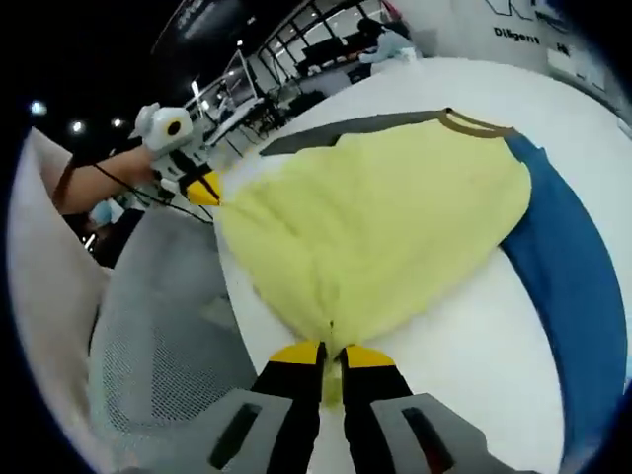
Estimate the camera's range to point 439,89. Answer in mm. 343 mm.
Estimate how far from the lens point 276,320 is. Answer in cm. 19.5 cm.
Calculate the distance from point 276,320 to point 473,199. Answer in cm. 22.3 cm.
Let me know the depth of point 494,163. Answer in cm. 16.5 cm.
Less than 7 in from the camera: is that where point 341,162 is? No.
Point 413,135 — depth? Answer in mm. 255 mm.
